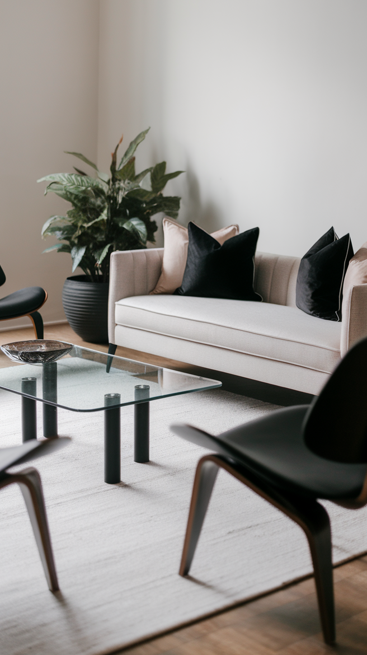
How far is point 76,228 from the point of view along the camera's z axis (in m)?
4.89

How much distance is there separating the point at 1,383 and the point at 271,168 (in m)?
2.55

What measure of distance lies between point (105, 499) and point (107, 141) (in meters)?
3.88

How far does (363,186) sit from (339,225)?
0.93 feet

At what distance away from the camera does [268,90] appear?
454cm

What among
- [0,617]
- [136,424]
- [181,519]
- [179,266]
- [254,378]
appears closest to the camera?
[0,617]

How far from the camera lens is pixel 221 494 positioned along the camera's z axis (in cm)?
259

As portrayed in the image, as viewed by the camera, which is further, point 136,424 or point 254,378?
point 254,378

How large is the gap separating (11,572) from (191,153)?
3701 mm

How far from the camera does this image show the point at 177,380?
2806 millimetres

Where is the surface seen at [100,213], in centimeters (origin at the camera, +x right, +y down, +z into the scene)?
(-58, -80, 489)

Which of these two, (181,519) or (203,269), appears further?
(203,269)

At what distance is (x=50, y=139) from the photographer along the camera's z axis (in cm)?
545

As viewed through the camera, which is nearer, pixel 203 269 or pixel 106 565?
pixel 106 565

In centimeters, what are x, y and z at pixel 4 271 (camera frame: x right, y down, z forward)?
(-135, -42, 531)

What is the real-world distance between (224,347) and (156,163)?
7.47 ft

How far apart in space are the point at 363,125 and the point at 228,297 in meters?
1.27

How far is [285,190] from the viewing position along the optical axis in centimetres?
453

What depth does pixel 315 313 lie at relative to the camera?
3.68 meters

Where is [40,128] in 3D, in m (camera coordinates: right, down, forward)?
(-1.09, -1.52, 5.37)

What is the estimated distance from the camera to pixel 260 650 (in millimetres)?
1675

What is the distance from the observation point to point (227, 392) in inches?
154

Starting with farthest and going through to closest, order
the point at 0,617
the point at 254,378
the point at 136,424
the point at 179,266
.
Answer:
the point at 179,266 → the point at 254,378 → the point at 136,424 → the point at 0,617
